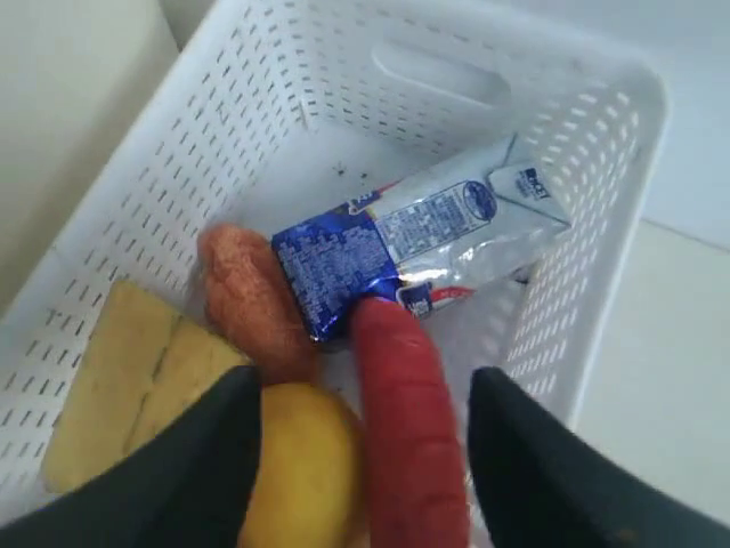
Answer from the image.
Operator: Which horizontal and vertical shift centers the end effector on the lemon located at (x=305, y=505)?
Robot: 1.8 cm to the left, then 5.2 cm down
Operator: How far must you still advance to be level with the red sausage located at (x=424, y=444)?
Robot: 1.7 cm
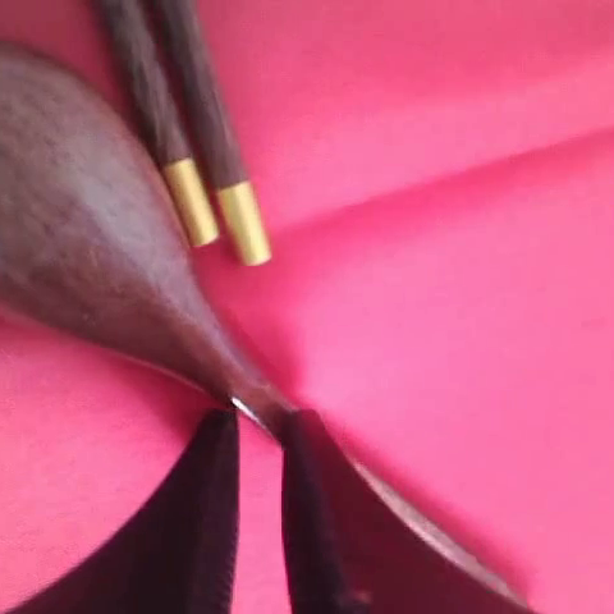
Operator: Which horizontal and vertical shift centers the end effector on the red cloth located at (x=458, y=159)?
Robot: 4.0 cm to the right, then 5.2 cm up
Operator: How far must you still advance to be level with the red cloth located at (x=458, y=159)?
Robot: 2.9 cm
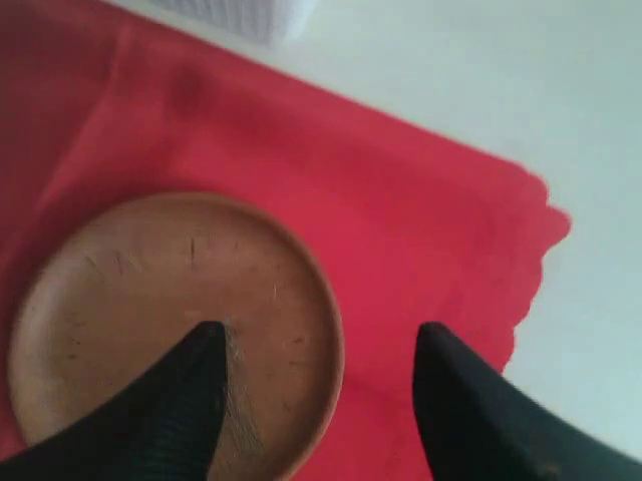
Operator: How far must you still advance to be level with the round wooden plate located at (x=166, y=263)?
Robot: 11.4 cm
